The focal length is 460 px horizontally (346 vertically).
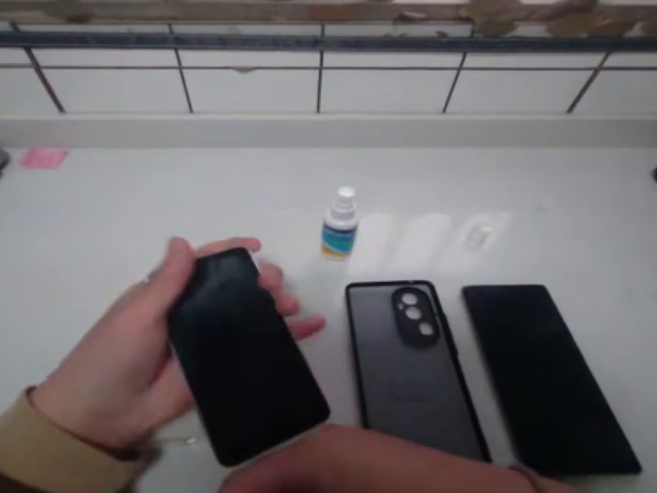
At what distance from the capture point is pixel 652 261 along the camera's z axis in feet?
1.54

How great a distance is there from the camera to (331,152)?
52.2cm

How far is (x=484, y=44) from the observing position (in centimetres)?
42.7

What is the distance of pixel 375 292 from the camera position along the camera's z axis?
42.1 cm

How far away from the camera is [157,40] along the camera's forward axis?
398mm

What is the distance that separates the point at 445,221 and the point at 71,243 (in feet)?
1.44

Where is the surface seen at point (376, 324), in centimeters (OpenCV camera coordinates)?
(3.8, 7.9, 40.5)

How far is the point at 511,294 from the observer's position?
425mm

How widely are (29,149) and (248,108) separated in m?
0.27

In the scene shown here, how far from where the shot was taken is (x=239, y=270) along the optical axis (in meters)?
0.31

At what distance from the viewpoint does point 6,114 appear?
48.2 centimetres

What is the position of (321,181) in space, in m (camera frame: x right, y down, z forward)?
(-0.009, -0.100, 0.527)

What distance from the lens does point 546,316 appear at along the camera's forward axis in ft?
1.36

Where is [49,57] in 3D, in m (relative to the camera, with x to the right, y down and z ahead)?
(-0.287, -0.254, 0.412)
